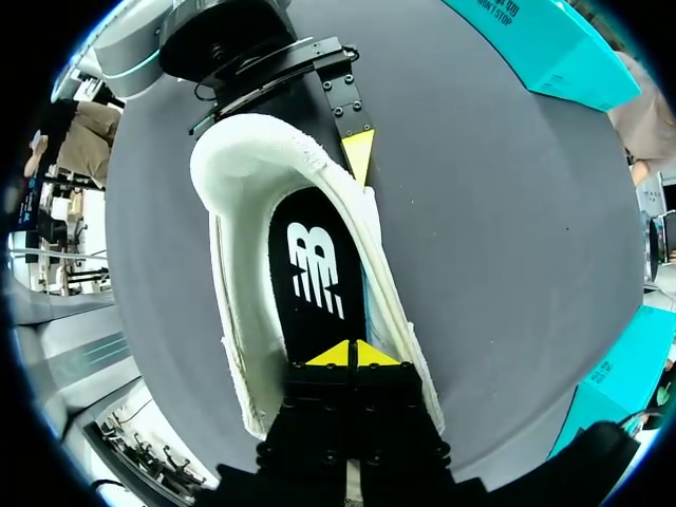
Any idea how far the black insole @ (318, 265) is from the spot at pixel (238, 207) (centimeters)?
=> about 5.4 centimeters
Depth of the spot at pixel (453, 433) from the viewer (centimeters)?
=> about 16.8 centimeters
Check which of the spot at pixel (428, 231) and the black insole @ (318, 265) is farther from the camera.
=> the spot at pixel (428, 231)
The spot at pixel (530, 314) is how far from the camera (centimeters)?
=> about 15.9 centimeters
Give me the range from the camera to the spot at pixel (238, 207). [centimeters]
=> about 9.0 centimeters
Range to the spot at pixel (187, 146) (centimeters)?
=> about 16.9 centimeters
